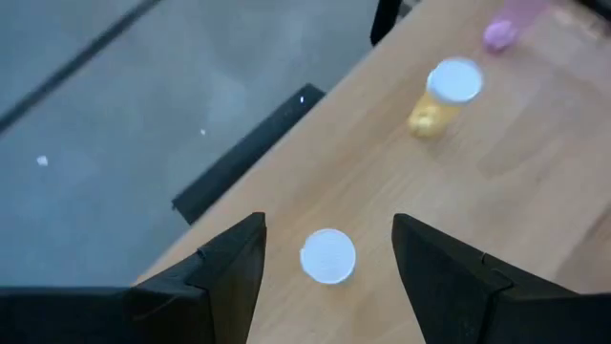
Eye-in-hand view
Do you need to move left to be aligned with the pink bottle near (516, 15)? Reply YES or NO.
NO
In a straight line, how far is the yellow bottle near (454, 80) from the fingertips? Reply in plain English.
It's 11.7 cm.
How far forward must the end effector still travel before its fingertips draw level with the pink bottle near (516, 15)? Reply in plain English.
Estimated 17.6 cm.
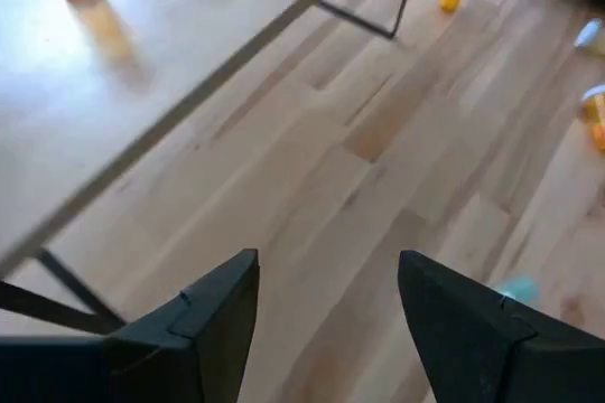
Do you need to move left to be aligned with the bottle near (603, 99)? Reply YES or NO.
NO
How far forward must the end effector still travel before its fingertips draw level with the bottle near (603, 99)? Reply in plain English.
Estimated 26.5 cm.
